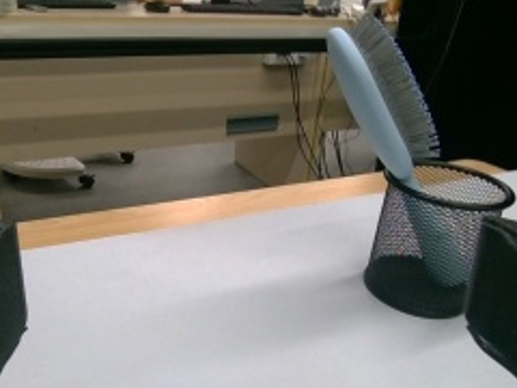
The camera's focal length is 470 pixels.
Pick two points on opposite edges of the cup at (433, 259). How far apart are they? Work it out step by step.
Actual size ≈ 12.1 cm
Edge pixels: (422, 314), (454, 167)
Apparent size = √((454 − 422)² + (314 − 167)²) = 150 px
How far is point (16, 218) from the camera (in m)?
1.758
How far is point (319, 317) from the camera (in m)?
0.352
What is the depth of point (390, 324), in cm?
34.9
